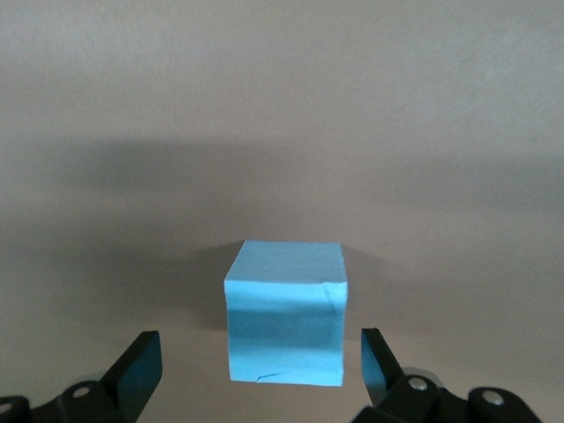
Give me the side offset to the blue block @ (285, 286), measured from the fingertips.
1.1 cm right
